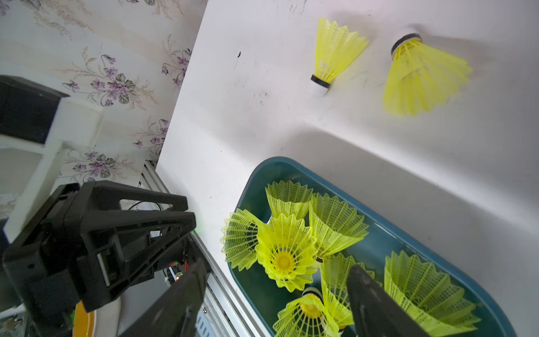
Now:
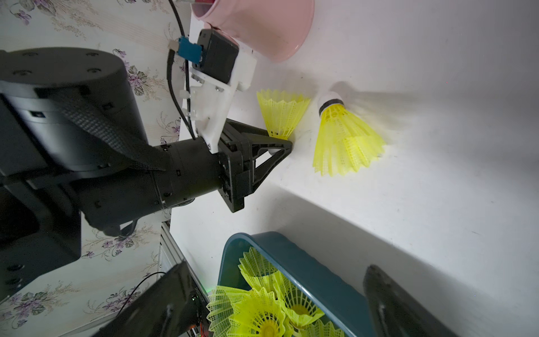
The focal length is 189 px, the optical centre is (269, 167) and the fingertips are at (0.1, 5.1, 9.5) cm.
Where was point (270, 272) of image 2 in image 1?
[304, 201]
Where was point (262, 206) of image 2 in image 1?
[288, 146]
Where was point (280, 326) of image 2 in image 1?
[299, 255]
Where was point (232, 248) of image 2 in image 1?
[265, 172]
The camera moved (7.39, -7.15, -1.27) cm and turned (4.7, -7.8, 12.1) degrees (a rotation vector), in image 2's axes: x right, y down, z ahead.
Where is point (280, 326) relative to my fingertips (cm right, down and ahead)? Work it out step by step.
In image 1: (299, 255)
Lens distortion: small
Corrected for the turn = (299, 255) rotated by (-4.7, 7.8, -12.1) degrees = (349, 267)
Disparity in x = 349 - 280 = 69 px
Pixels from centre = 349 - 269 = 80 px
Depth = (focal length × move right - pixels from centre × move ahead) / disparity = (189 × 7.39 - 80 × (-1.27)) / 69 = (1396.71 - (-101.6)) / 69 = 1498.31 / 69 = 21.7 cm
Right of the camera ≈ 1.2 cm
Down from the camera ≈ 17.0 cm
Offset = (right, down, depth) - fingertips = (1.2, 17.0, 21.7) - (0.1, 5.1, 9.5) = (1.1, 11.9, 12.2) cm
If I closed now, would that point be between the fingertips? no
